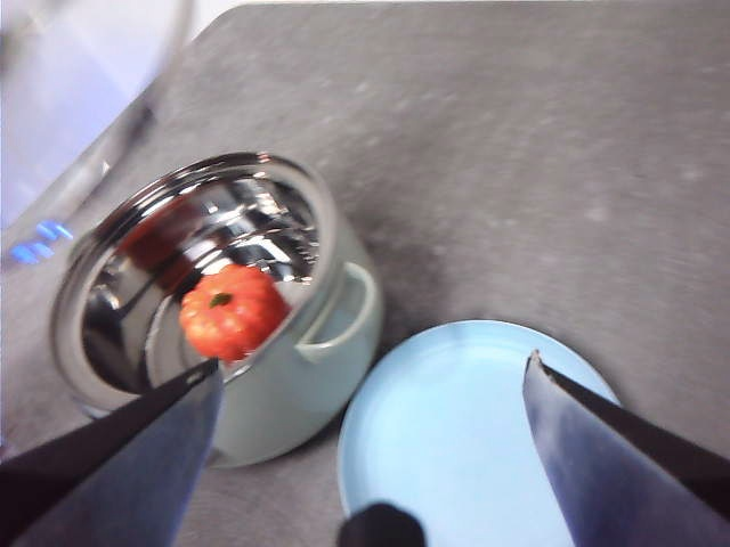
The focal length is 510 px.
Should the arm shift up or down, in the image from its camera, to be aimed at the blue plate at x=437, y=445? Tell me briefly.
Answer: Down.
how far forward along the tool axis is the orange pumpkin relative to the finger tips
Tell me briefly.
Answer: That'd be 236 millimetres.
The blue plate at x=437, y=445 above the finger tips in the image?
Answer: Nope.
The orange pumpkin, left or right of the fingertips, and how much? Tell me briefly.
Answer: 104 millimetres to the left, more or less.
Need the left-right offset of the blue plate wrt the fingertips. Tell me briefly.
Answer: Best guess: 48 millimetres to the right.
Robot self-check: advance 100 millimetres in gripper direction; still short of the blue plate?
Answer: Yep
